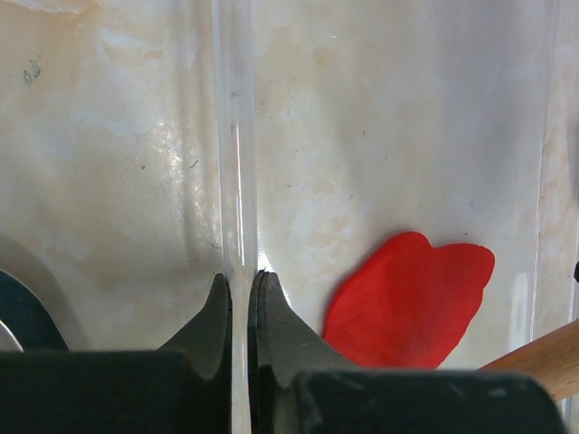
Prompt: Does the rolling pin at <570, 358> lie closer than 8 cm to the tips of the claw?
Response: no

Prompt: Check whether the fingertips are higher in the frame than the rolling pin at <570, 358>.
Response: yes

